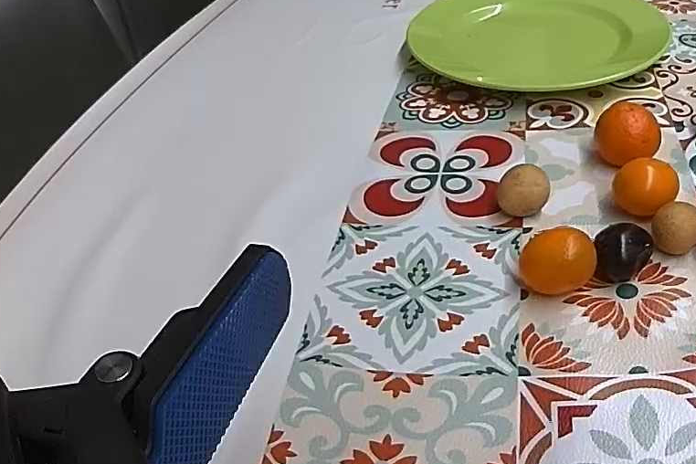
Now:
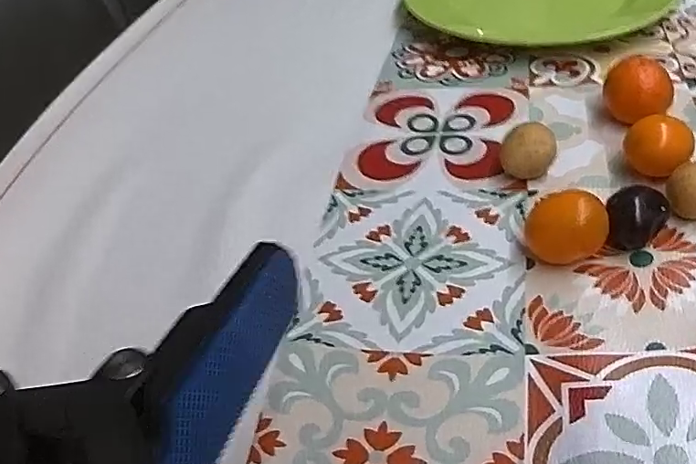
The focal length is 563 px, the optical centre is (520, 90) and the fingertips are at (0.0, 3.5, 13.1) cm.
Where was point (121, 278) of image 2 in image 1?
[138, 301]
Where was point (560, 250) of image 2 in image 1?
[551, 282]
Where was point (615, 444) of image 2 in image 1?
[599, 457]
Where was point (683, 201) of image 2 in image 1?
[666, 238]
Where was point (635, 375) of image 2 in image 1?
[618, 396]
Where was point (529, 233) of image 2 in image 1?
[523, 266]
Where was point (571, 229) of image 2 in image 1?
[561, 263]
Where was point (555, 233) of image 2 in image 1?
[546, 266]
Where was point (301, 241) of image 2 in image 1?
[311, 271]
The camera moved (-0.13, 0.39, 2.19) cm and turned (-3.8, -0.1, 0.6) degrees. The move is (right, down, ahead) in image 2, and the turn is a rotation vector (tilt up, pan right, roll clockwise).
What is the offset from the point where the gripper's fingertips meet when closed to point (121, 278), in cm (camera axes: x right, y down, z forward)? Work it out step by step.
In image 1: (138, 301)
Lens distortion: too large to triangulate
Estimated depth ≈ 21.7 cm
Right of the camera ≈ -19.9 cm
Down from the camera ≈ 9.4 cm
Offset = (right, down, depth) − fingertips = (-19.9, 9.4, 21.7) − (0.0, 3.5, 13.1) = (-19.9, 5.9, 8.6) cm
Would closing now pinch that exact spot? no
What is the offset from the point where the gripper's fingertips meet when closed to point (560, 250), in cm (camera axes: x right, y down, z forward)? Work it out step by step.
In image 1: (551, 282)
Lens distortion: small
With the camera's turn undone = (551, 282) rotated by (3.8, 0.1, -0.6) degrees = (553, 241)
Disparity in y = 241 − 250 = -9 px, too small to triangulate
Estimated depth ≈ 22.1 cm
Right of the camera ≈ 1.6 cm
Down from the camera ≈ 6.5 cm
Offset = (right, down, depth) − fingertips = (1.6, 6.5, 22.1) − (0.0, 3.5, 13.1) = (1.6, 3.0, 9.0) cm
Would closing now pinch that exact spot? no
